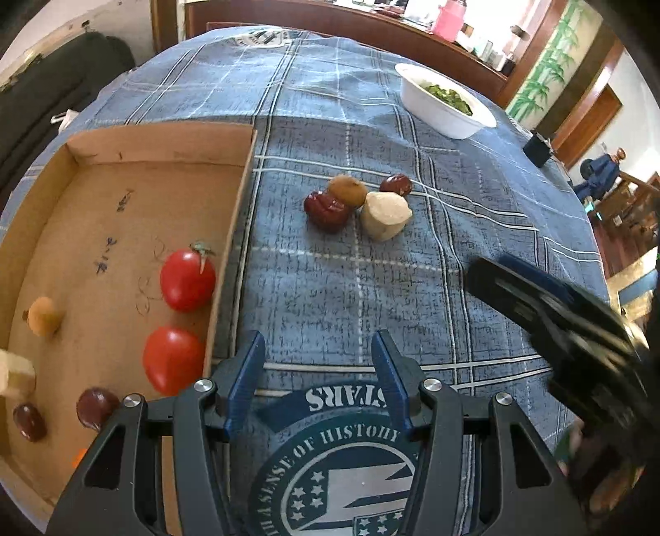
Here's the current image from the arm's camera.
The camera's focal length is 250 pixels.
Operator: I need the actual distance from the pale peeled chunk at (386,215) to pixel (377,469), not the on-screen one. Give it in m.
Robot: 0.157 m
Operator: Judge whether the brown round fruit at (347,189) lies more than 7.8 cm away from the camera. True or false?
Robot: True
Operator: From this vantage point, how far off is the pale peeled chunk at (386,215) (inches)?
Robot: 6.2 in
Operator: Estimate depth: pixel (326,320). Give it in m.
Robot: 0.144 m
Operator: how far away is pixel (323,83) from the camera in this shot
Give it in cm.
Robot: 26.6 cm
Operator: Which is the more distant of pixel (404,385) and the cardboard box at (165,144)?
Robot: The cardboard box at (165,144)
